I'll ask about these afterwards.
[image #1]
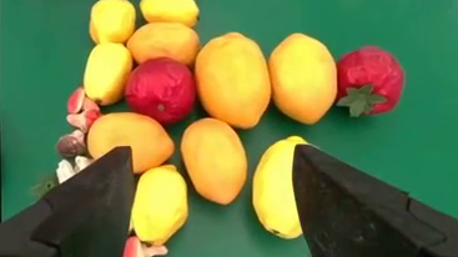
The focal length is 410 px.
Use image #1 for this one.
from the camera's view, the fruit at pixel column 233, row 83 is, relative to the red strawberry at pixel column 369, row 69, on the left.
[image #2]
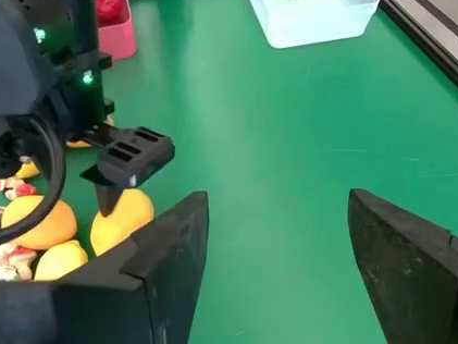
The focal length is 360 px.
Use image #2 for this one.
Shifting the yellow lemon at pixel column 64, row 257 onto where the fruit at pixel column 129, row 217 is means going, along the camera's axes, 0.059m right, 0.036m up and 0.022m forward.
